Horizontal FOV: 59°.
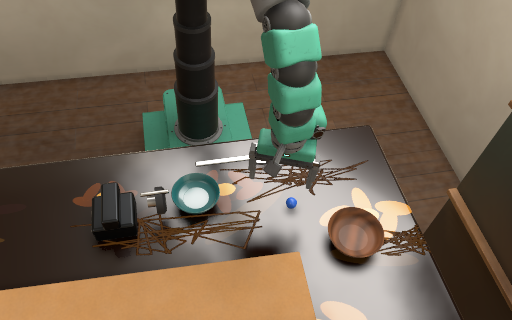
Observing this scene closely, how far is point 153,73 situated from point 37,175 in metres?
1.41

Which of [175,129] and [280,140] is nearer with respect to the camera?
[280,140]

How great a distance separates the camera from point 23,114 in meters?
2.16

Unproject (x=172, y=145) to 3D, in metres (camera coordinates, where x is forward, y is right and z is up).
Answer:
(1.791, -0.331, 0.057)

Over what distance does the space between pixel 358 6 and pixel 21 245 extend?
1.98 m

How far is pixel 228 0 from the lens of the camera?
85.04 inches

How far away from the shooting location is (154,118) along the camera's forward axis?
6.622 feet

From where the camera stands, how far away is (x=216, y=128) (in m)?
1.82

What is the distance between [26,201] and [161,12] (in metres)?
1.37

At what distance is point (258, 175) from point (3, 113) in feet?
5.33

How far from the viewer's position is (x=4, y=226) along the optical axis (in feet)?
3.22

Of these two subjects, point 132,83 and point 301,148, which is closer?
point 301,148

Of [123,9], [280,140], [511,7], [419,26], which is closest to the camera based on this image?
[280,140]

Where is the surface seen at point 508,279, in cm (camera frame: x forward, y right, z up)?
(110.8, 61.8, -29.3)

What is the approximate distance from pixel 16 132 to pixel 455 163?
6.666 feet

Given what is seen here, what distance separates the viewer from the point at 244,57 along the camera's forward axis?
245.4cm

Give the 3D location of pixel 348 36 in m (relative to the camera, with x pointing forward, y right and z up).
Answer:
(2.487, 0.509, 0.679)

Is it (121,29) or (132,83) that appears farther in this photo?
(132,83)

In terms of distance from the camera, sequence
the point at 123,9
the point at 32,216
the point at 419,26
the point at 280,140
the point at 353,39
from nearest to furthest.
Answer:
the point at 280,140 → the point at 32,216 → the point at 123,9 → the point at 419,26 → the point at 353,39

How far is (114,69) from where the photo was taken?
7.683 ft

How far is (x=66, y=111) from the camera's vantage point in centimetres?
218.8

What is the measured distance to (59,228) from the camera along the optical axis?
98.7 cm

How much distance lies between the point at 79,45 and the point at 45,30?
0.527 ft
